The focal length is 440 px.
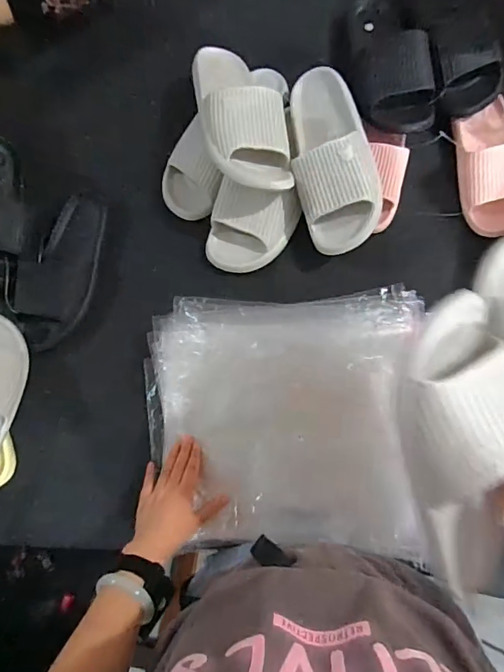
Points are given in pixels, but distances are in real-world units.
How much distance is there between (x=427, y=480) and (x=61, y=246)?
63.8 cm

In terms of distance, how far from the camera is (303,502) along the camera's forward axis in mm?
594

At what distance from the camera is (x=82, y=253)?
0.711m

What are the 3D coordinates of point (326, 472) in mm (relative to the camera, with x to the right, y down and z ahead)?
(106, 193, 601)

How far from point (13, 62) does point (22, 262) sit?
13.17 inches

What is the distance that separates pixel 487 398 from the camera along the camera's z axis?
12.52 inches

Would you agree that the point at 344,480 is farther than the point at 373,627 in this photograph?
Yes

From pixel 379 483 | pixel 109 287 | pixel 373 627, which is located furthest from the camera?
pixel 109 287

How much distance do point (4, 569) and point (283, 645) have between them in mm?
982

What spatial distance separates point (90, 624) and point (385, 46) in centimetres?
84.8

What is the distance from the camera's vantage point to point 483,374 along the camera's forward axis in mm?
323

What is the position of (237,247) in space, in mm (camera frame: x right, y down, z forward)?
(-21, -135, 692)

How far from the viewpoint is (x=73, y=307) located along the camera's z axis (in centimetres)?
70.0

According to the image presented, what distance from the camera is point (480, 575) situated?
38.4 centimetres

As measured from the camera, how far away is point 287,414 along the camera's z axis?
62.5cm

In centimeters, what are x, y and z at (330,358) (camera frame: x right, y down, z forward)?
(11.3, 3.4, 61.7)

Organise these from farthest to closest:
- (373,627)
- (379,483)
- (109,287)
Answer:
(109,287), (379,483), (373,627)

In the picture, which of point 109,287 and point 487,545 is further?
point 109,287

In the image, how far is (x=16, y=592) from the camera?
3.264ft

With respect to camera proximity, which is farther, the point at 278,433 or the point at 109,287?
the point at 109,287

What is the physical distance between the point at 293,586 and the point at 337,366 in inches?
12.69

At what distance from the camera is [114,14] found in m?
0.779

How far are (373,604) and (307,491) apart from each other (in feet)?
0.867
